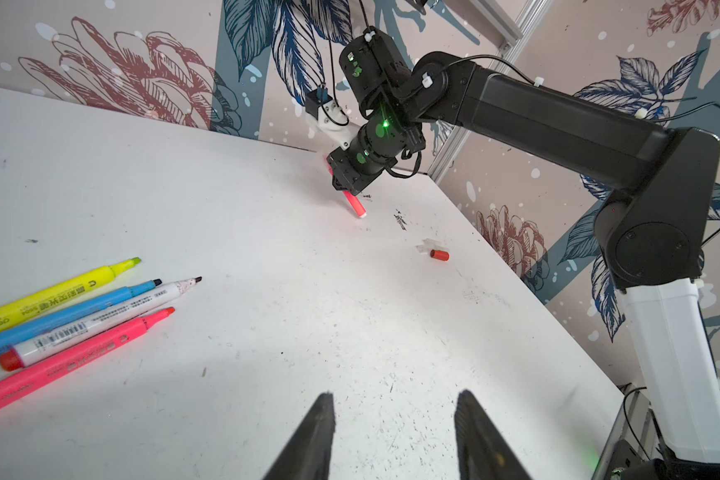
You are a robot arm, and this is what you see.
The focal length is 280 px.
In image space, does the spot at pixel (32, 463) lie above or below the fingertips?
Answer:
below
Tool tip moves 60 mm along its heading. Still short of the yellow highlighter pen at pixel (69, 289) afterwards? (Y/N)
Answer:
Y
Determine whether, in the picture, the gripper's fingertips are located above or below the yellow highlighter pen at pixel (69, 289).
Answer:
below
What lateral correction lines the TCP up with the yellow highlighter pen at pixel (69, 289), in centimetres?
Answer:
left by 26.7 cm
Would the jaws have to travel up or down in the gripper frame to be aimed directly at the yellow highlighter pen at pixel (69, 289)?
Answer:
down
